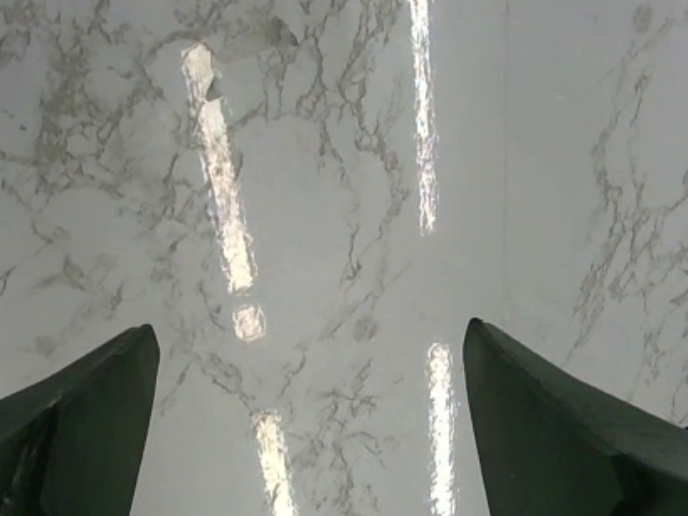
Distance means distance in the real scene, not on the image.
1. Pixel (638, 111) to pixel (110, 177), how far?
around 0.256 m
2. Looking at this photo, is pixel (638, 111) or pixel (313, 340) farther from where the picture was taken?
pixel (638, 111)
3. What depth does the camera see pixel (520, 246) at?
around 0.326 m
